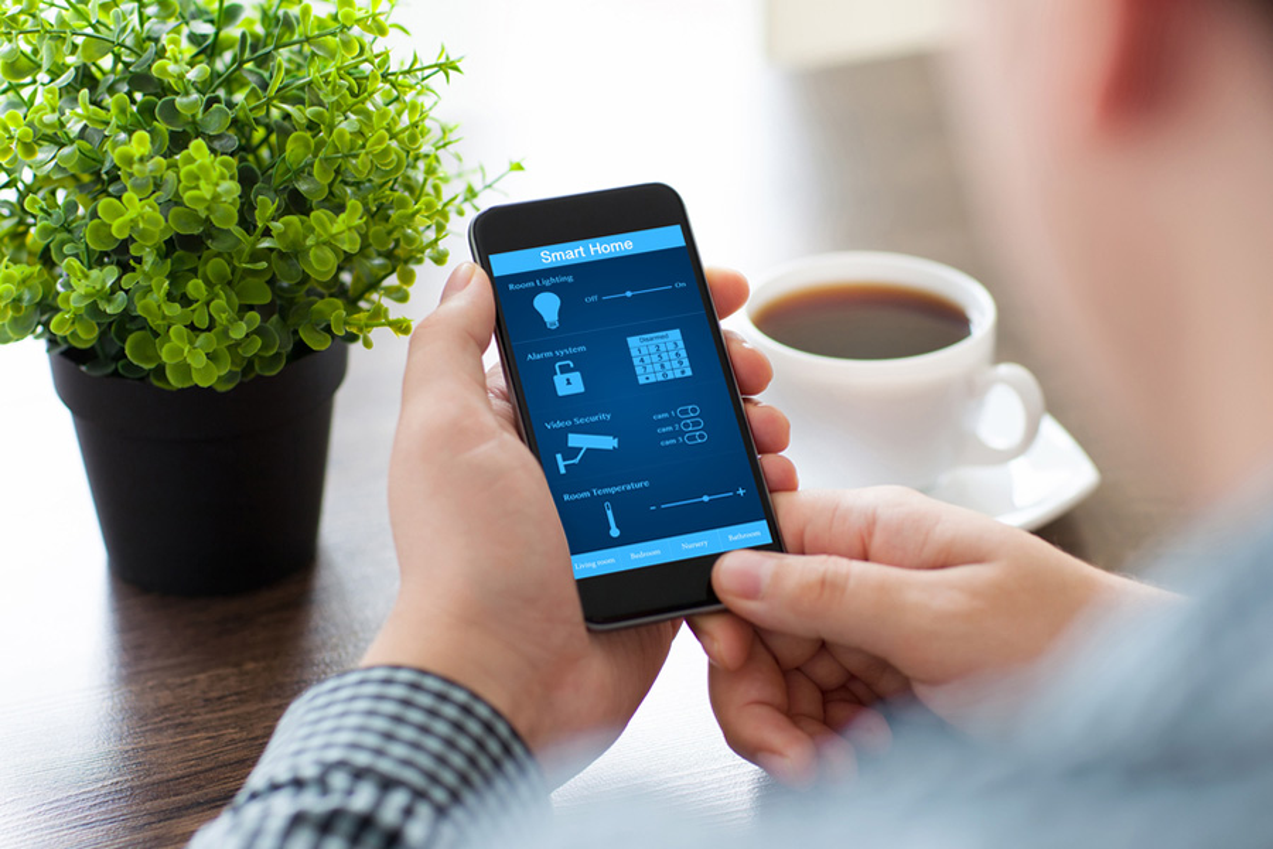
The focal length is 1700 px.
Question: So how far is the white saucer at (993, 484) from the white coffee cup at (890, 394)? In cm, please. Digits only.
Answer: 7.6

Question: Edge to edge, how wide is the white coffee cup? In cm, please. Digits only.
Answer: 8.8

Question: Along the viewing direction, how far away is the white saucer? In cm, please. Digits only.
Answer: 66.2

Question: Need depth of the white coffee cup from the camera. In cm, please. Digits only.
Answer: 61.3

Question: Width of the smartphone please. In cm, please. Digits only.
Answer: 7.4

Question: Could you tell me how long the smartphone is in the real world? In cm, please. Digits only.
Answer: 14.7

